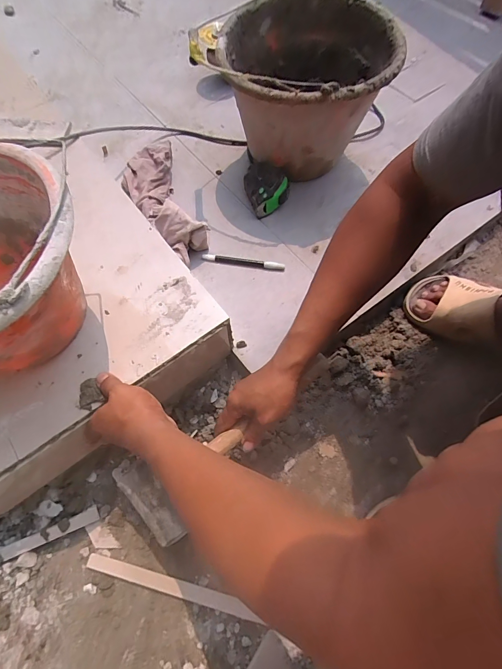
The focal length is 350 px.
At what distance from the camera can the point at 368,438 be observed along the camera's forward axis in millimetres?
558

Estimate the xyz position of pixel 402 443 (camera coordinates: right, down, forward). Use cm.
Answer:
(23.8, 17.2, 55.5)

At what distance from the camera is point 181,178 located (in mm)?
696

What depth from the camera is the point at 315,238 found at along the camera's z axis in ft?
2.11

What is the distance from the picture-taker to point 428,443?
0.56 meters

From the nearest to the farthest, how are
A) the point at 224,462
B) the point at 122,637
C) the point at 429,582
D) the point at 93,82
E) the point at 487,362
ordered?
the point at 429,582 < the point at 224,462 < the point at 122,637 < the point at 487,362 < the point at 93,82

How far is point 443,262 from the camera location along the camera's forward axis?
65.5 centimetres

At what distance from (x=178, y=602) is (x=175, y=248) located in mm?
526

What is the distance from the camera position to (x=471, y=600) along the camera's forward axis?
0.13 metres

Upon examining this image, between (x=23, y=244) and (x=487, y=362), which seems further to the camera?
(x=487, y=362)

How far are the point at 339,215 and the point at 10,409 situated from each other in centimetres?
61.0

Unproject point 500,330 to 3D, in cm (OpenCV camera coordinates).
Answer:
(39.5, -0.5, 57.1)

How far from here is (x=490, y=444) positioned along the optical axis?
0.650 feet

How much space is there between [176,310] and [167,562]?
35.6cm

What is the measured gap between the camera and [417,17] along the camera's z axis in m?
0.96

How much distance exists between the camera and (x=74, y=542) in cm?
48.9

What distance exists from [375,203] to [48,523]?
597 millimetres

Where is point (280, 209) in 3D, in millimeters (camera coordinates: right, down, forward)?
(54, -235, 669)

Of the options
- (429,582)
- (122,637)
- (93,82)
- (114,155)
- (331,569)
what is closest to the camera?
(429,582)

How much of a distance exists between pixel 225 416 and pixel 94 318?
0.22 meters

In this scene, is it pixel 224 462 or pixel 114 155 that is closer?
pixel 224 462

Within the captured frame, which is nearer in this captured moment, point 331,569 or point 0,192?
point 331,569

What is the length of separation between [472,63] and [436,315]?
0.74m
